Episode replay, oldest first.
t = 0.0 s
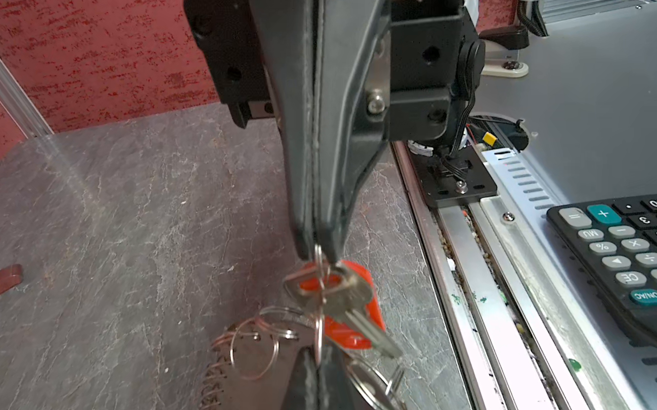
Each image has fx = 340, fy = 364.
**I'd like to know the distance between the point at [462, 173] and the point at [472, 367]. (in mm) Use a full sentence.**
A straight line from the point at [462, 173] to the point at [472, 367] would be 171 mm long.

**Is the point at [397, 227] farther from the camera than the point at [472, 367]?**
Yes.

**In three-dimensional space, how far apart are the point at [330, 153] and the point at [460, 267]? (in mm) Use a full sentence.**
The point at [330, 153] and the point at [460, 267] are 256 mm apart.

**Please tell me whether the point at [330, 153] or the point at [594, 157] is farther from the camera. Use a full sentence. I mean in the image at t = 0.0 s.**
Between the point at [330, 153] and the point at [594, 157], the greater distance from the camera belongs to the point at [594, 157].

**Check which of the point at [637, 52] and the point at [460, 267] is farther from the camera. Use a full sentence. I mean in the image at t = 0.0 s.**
From the camera's viewpoint, the farther of the point at [637, 52] and the point at [460, 267] is the point at [637, 52].

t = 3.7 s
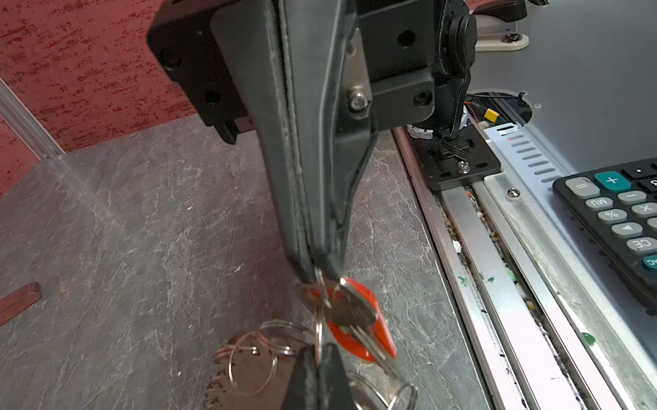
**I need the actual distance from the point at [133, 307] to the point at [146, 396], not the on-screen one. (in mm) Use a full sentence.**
A straight line from the point at [133, 307] to the point at [146, 396] would be 96 mm long.

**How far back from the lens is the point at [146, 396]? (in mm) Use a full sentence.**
Looking through the camera, the point at [146, 396] is about 282 mm away.

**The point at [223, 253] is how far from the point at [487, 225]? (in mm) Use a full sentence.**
The estimated distance from the point at [223, 253] to the point at [487, 225] is 262 mm.

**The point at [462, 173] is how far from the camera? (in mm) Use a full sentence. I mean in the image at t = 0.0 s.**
From the lens, the point at [462, 173] is about 350 mm away.

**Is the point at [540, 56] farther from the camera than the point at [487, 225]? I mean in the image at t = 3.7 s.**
Yes.

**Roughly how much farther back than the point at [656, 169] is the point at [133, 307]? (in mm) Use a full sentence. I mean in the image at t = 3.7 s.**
Taking the point at [656, 169] as the reference, the point at [133, 307] is farther away by 76 mm.

